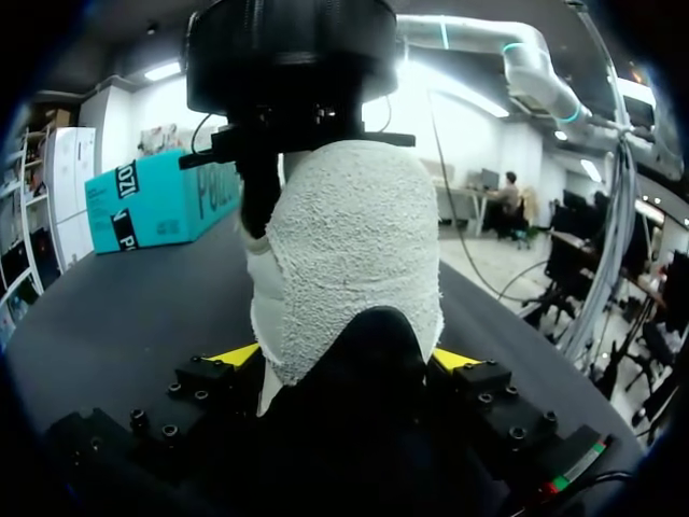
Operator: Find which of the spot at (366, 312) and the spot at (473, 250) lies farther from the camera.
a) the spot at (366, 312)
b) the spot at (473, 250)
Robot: b)
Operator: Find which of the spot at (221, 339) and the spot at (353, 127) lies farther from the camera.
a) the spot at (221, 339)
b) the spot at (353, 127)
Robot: a)
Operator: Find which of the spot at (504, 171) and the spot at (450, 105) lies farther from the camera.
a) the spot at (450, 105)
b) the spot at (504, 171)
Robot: b)
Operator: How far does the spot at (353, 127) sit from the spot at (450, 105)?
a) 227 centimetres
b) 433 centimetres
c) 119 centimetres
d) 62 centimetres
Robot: b)
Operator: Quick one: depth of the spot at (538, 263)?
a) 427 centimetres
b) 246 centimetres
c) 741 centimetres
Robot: b)
